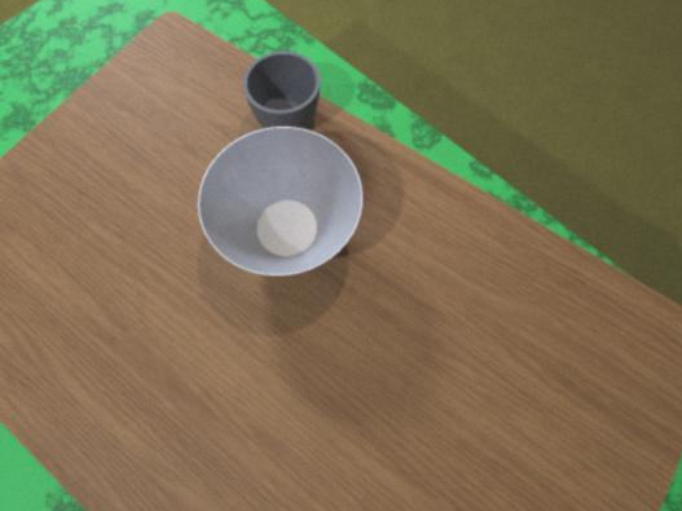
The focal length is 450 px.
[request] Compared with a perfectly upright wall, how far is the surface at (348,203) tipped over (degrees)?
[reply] 26
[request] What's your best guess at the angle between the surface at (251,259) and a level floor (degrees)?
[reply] 62
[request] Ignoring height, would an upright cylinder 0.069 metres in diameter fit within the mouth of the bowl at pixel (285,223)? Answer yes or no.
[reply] yes
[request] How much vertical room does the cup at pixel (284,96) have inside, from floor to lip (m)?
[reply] 0.051
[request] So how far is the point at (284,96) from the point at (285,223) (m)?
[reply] 0.144
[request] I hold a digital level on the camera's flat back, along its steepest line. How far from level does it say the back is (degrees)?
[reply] 18
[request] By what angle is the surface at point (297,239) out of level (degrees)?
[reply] 0
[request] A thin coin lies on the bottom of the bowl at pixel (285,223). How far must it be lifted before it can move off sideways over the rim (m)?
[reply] 0.068
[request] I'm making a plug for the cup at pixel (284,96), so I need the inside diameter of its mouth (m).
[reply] 0.065
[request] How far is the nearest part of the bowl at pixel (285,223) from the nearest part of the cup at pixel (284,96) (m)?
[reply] 0.029
